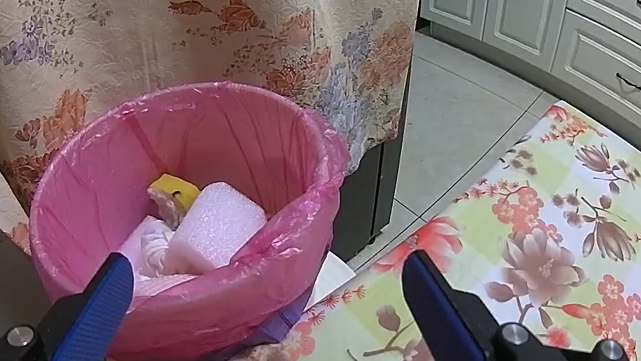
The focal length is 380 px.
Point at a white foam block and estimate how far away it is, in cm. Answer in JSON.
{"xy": [223, 217], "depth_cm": 32.1}
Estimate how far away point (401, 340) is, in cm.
22.8
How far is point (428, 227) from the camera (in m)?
0.29
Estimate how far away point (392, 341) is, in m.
0.23
